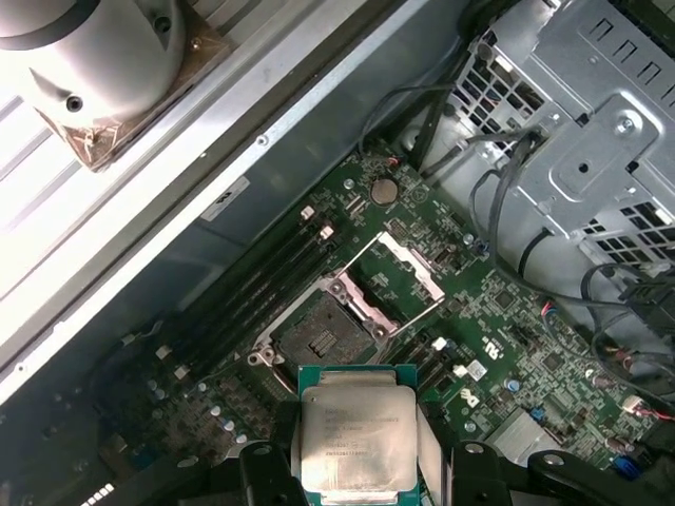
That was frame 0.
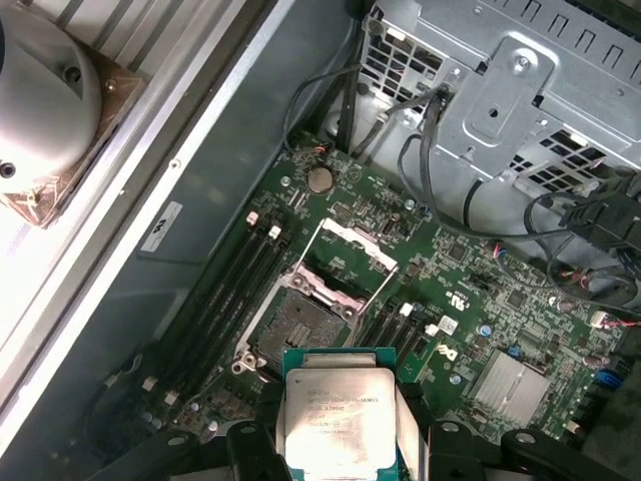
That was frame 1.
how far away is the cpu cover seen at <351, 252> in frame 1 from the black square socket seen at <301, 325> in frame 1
about 7 cm

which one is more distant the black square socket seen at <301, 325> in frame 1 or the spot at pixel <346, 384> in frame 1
the black square socket seen at <301, 325> in frame 1

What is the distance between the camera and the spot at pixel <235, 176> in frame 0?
about 18 cm

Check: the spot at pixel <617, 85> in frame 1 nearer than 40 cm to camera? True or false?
true

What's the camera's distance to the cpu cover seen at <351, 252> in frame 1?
about 32 cm

